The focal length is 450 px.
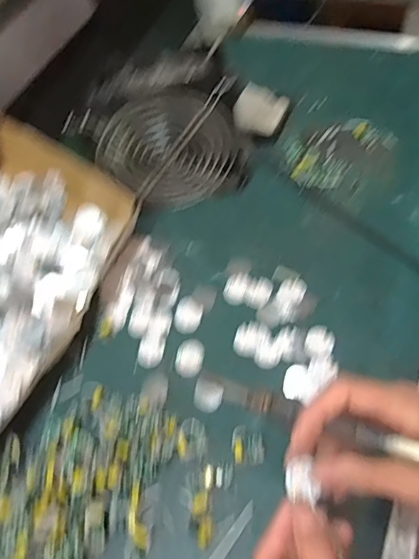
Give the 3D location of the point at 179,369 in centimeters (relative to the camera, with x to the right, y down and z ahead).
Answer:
(-2.8, 8.2, 40.7)

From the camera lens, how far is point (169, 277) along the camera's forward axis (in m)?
0.457

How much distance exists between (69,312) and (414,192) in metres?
0.381

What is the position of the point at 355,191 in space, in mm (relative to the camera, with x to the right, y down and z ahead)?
(157, -95, 481)

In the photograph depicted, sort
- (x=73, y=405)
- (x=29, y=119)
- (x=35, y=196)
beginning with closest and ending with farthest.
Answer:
1. (x=73, y=405)
2. (x=35, y=196)
3. (x=29, y=119)

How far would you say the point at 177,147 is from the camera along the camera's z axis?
1.453 feet

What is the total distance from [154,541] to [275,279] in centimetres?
24.7

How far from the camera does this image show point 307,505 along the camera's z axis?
0.894 feet

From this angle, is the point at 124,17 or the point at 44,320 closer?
the point at 44,320

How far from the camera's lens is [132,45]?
0.918 metres

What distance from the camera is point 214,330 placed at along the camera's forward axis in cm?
42.4

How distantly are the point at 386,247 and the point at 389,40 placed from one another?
343 mm

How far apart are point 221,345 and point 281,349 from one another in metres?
0.055

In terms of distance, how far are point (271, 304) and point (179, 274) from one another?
0.100 meters

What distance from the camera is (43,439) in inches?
14.55

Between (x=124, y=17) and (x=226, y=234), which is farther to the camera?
(x=124, y=17)

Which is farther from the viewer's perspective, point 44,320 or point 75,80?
point 75,80

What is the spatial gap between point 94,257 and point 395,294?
0.303 meters

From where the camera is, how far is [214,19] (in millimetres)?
617

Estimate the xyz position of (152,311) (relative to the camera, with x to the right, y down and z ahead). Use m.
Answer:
(-0.057, 0.032, 0.442)

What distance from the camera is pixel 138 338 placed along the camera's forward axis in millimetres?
430

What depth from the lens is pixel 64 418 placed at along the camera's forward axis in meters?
0.387

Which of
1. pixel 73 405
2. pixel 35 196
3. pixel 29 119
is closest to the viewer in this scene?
pixel 73 405
